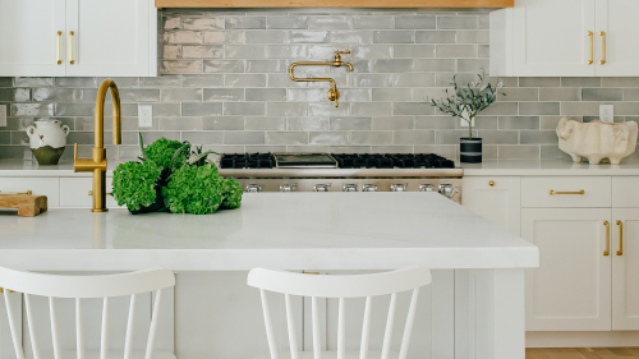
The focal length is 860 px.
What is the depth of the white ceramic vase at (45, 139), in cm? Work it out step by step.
Edges: (47, 119), (47, 165)
Physical span: about 24.5 cm
Apparent span = 165 - 119 = 46 px
Depth = focal length * physical span / apparent span = 860 * 24.5 / 46 = 458.0 cm
